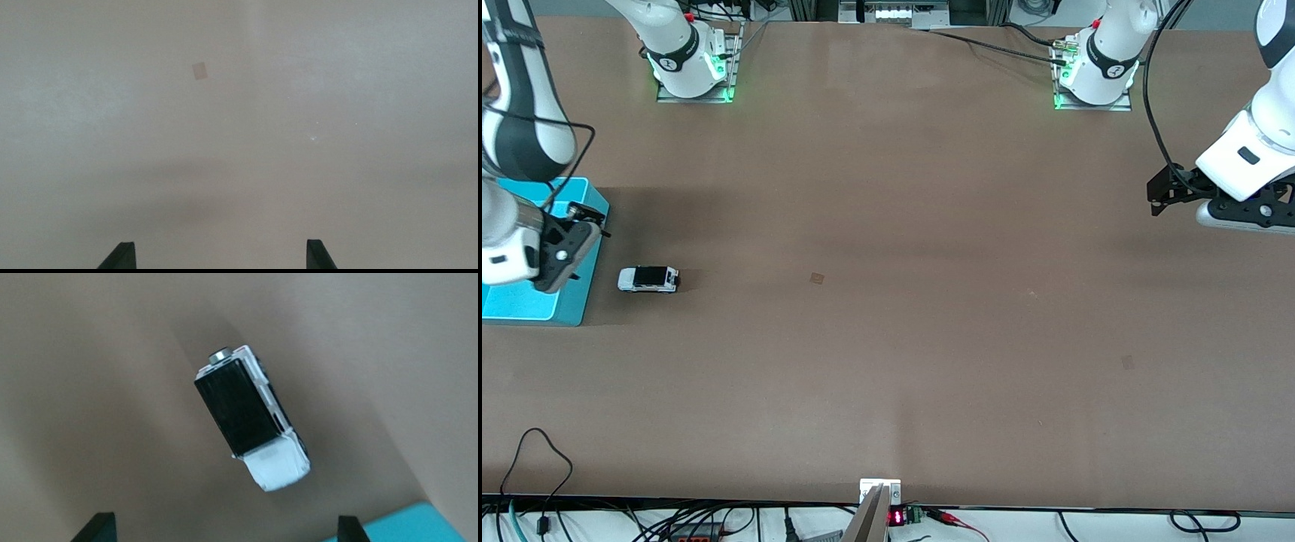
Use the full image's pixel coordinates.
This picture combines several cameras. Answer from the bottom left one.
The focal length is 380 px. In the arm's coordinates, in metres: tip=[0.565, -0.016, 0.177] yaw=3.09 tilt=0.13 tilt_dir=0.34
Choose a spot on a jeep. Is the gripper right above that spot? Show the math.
Jeep: at (250, 416)
Spot straight below the gripper: (261, 436)
Offset right in the image ~ -0.008 m
Offset up in the image ~ 0.016 m
Image right, in the arm's axes = (cos(yaw), sin(yaw)) = (cos(3.09), sin(3.09)) = (-0.999, 0.052)
Image up, in the arm's axes = (-sin(yaw), cos(yaw)) = (-0.052, -0.999)
Move = offset right * image right + offset up * image up = -0.008 * (-0.999, 0.052) + 0.016 * (-0.052, -0.999) = (0.007, -0.016) m
New position = tip + move = (0.565, -0.016) + (0.007, -0.016) = (0.572, -0.032) m
Distance to move = sqrt(0.007**2 + (-0.016)**2) = 0.017 m
Lined up (within 0.02 m)? 0.017 < 0.02, so yes
